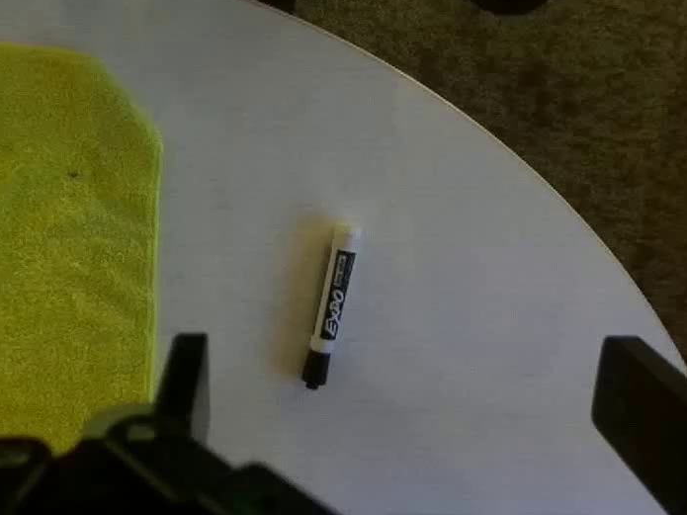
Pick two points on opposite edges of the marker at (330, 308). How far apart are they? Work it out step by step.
Real size ≈ 12.1 cm
Endpoints: (313, 388), (349, 225)
Size in pixels = √((349 − 313)² + (388 − 225)²) = 167 px
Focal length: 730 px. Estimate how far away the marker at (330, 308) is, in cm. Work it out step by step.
Depth = focal length × real size ÷ size in pixels = 730 × 12.1 ÷ 167 = 52.9 cm
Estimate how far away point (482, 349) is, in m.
0.554
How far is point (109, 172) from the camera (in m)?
0.483
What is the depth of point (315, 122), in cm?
50.1
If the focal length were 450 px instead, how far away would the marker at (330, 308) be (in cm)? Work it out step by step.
Depth = focal length × real size ÷ size in pixels = 450 × 12.1 ÷ 167 = 32.6 cm
